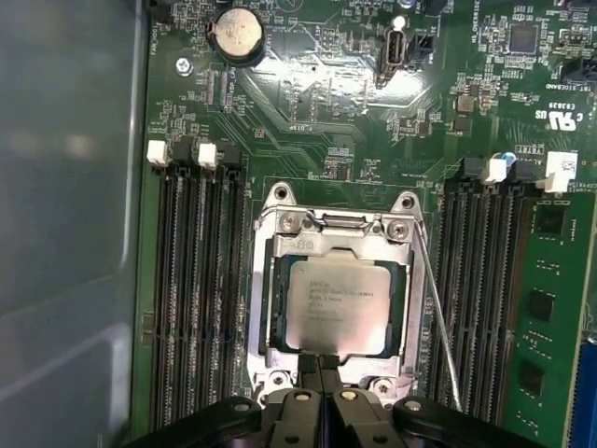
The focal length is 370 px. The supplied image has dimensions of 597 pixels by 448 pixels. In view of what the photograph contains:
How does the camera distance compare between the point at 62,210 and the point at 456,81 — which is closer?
the point at 62,210

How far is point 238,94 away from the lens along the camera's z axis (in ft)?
0.529

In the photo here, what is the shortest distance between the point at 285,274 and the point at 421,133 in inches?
3.34

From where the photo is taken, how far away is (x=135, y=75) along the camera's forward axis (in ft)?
0.512

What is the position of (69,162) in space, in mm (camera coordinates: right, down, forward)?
(-72, -21, 117)

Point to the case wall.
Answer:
(65, 205)

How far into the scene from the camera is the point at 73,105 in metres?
0.117

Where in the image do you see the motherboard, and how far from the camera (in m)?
(400, 88), 0.160 m

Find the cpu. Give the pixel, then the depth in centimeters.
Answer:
(338,304), 15.8 centimeters

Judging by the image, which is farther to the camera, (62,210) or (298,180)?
(298,180)

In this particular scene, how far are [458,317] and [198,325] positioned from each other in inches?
4.54

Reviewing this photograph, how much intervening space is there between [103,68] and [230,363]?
0.129 metres

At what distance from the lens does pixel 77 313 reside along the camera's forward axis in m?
0.128

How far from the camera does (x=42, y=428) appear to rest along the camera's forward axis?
117 mm

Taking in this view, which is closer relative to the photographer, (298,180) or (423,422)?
(423,422)

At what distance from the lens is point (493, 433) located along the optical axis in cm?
8.9

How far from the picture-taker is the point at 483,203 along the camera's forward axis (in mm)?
157

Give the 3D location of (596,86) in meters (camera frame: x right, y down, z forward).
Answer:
(0.130, -0.061, 0.159)

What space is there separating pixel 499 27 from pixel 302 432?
0.576ft

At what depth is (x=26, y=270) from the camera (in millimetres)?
102
